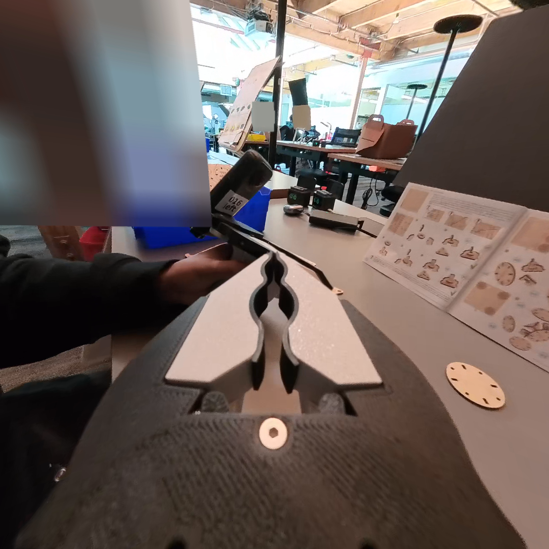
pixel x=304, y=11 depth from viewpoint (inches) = 195.5
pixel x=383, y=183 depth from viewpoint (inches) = 147.2
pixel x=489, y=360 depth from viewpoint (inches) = 11.2
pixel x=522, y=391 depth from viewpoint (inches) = 9.9
